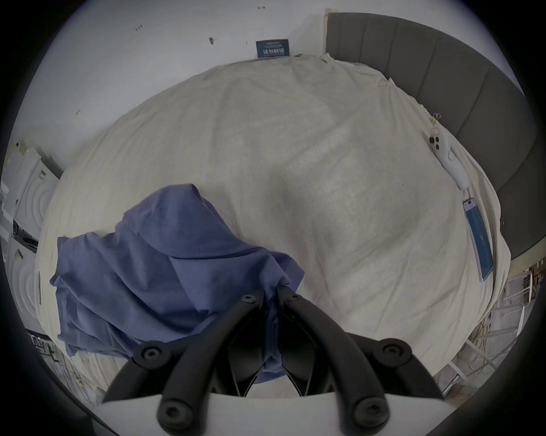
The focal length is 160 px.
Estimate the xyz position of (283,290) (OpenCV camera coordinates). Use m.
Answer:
(0.006, 0.046, 0.096)

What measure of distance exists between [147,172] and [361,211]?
0.329 meters

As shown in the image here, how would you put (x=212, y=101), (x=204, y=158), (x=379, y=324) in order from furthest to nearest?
(x=212, y=101) → (x=204, y=158) → (x=379, y=324)

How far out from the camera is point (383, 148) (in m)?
0.195

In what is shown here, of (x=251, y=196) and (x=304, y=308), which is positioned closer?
(x=304, y=308)

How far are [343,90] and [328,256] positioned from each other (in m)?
0.369

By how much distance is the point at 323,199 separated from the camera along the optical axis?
0.567ft

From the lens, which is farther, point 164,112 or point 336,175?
point 164,112

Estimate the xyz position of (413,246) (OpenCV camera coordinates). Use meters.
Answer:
(0.163, 0.033, 0.139)

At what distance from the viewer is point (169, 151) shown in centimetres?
23.2

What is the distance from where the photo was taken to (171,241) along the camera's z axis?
11.4 centimetres

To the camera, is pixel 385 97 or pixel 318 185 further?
pixel 385 97

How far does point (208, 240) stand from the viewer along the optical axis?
11.9cm

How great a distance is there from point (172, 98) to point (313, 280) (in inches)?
25.75

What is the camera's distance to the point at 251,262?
0.120m

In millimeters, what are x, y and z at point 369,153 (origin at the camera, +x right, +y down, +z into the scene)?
(137, -92, 192)

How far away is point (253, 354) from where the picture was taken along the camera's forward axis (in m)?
0.069

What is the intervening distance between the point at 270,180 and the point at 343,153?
107 millimetres

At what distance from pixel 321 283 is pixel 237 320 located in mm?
98

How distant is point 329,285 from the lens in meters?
0.138

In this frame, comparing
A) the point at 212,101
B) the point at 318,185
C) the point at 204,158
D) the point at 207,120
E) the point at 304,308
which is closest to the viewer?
the point at 304,308

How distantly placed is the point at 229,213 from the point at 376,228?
16.3cm

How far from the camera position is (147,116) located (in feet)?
1.136
